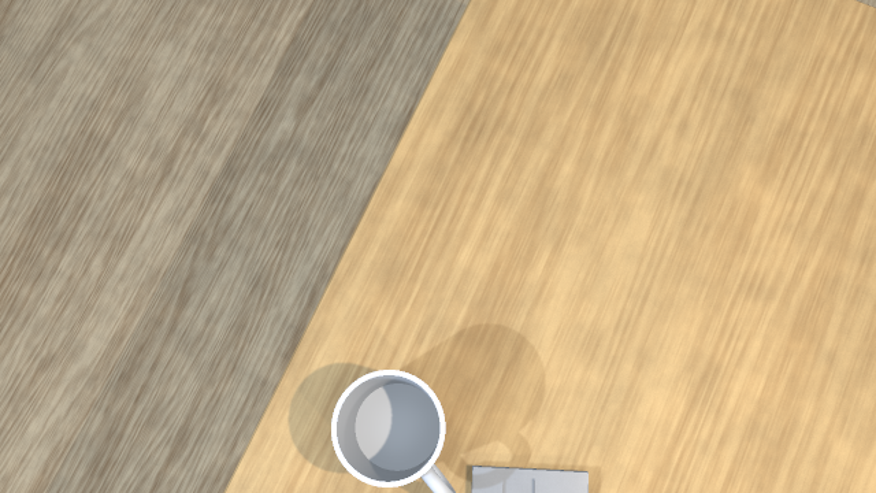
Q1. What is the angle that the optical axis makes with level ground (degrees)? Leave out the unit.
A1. 77

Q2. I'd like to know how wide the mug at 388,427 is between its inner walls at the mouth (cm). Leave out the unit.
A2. 7.0

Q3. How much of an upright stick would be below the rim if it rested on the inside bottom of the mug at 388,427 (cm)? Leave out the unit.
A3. 8.1

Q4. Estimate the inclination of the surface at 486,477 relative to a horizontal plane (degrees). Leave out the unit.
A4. 0

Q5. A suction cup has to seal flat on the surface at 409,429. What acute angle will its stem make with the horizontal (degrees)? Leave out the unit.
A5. 90

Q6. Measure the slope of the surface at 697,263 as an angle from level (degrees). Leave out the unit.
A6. 0

